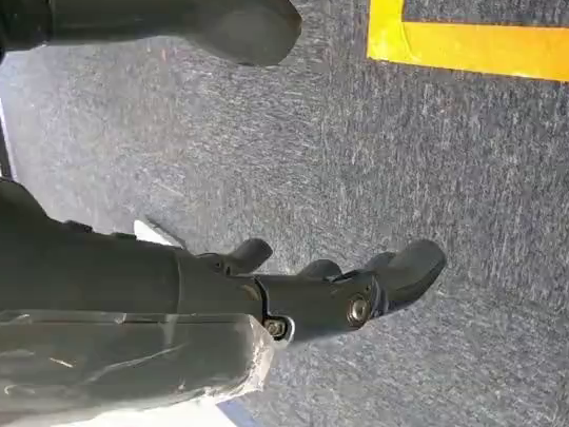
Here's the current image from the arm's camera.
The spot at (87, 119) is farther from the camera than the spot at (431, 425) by 91.8 cm.
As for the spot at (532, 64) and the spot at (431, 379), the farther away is the spot at (431, 379).
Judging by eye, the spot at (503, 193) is 63.6 cm from the camera.
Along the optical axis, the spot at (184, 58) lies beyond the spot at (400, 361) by 30.0 cm.
